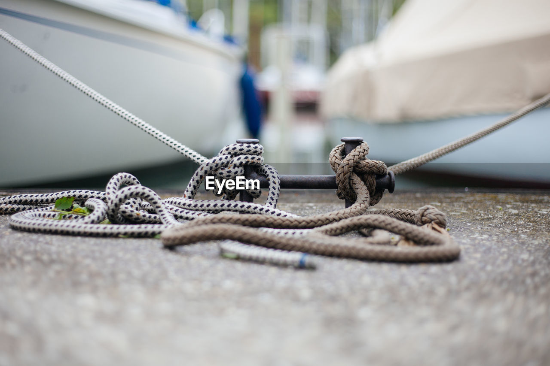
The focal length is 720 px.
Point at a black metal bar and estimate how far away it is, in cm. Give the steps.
Pixel: (311, 179)
Endpoints: (244, 176), (394, 176)
Size in the image = 394 - 244 = 150 px
Real size: about 18.6 cm
Depth = focal length * real size / size in the image = 720 * 18.6 / 150 = 89.3 cm
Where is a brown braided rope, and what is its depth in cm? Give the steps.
Pixel: (335, 222)
Endpoints: (161, 235), (445, 219)
Size in the image = sqrt((445 - 161)^2 + (235 - 219)^2) = 284 px
Real size: about 31.0 cm
Depth = focal length * real size / size in the image = 720 * 31.0 / 284 = 78.6 cm
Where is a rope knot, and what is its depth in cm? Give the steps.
Pixel: (357, 169)
Endpoints: (335, 146), (379, 201)
Size in the image = sqrt((379 - 335)^2 + (201 - 146)^2) = 70 px
Real size: about 8.4 cm
Depth = focal length * real size / size in the image = 720 * 8.4 / 70 = 86.4 cm
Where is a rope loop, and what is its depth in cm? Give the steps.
Pixel: (234, 170)
Endpoints: (194, 174), (276, 170)
Size in the image = sqrt((276 - 194)^2 + (174 - 170)^2) = 82 px
Real size: about 10.1 cm
Depth = focal length * real size / size in the image = 720 * 10.1 / 82 = 88.7 cm
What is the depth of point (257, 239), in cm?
75.6
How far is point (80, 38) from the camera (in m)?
1.321
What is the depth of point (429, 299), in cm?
66.4
